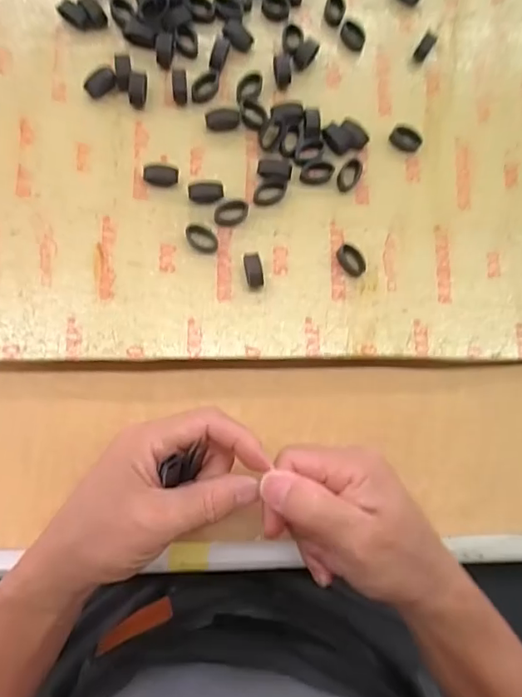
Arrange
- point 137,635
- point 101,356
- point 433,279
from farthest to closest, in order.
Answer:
point 137,635, point 433,279, point 101,356

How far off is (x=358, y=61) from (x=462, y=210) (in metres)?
0.128

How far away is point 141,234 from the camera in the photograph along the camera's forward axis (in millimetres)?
331

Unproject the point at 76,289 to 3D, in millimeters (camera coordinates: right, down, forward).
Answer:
(-114, -36, 322)

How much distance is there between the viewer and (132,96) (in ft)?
1.092

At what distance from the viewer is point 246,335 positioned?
32.7 centimetres

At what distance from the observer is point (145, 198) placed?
1.098 ft

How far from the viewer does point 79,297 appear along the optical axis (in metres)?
0.322

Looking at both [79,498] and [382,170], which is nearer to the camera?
[79,498]

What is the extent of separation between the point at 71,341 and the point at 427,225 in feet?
0.804

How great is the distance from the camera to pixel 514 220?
365 millimetres

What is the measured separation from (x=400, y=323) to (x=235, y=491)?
15.6 centimetres

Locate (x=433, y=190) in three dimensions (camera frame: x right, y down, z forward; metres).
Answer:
(0.119, -0.109, 0.361)

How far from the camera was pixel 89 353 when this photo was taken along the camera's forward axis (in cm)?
31.7

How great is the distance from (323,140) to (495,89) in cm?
13.9

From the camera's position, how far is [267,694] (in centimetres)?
29.1

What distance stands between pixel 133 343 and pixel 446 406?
21.1 centimetres

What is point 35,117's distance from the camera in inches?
13.31

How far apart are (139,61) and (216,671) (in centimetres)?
38.3

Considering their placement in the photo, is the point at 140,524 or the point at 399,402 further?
the point at 399,402

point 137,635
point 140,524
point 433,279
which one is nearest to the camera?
point 140,524

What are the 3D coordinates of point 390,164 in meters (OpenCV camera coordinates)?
(0.088, -0.125, 0.356)
